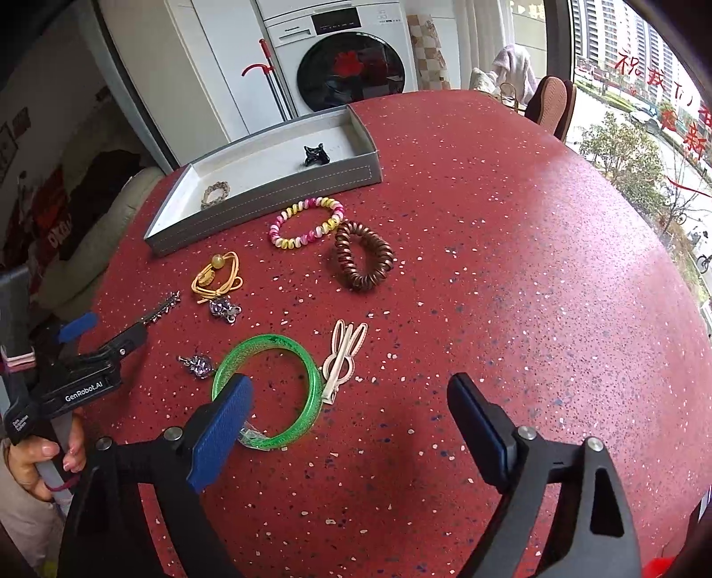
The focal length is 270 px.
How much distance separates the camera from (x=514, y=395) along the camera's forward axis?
0.131 metres

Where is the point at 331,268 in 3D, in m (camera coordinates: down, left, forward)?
(-0.027, 0.014, 0.211)

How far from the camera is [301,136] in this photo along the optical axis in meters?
0.380

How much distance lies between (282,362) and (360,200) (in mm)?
166

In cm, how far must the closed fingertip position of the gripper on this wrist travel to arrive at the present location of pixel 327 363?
4.2

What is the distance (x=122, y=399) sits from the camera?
18.7 cm

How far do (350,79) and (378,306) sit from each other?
4.172ft

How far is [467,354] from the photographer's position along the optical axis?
0.499 ft

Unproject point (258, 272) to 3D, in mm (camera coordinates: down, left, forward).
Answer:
(-27, 78, 227)

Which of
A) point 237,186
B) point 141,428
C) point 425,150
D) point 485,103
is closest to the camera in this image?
point 141,428

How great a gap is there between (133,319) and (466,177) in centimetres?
39.8

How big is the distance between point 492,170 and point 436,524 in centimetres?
31.7

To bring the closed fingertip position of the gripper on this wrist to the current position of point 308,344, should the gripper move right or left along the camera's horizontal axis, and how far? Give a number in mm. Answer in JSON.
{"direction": "left", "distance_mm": 28}

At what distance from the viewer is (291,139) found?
382 mm

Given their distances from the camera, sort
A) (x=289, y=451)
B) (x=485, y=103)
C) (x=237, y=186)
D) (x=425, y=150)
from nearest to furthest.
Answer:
1. (x=289, y=451)
2. (x=425, y=150)
3. (x=237, y=186)
4. (x=485, y=103)

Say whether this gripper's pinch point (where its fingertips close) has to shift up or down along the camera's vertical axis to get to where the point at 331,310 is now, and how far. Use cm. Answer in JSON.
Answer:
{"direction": "up", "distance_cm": 3.2}

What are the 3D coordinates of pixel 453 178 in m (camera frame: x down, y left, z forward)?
(-0.128, -0.107, 0.245)

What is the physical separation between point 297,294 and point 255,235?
98 millimetres

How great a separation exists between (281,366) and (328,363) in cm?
3.3

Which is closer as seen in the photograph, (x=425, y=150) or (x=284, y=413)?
(x=284, y=413)

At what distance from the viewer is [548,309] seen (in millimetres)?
152

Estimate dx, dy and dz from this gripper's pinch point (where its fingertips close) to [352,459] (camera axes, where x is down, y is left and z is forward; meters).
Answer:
(0.050, -0.001, 0.005)

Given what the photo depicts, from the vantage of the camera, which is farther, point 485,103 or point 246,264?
point 485,103

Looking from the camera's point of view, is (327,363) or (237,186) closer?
(327,363)

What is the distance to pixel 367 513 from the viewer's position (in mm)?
115

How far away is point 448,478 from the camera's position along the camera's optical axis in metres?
0.117

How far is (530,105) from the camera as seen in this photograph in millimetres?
522
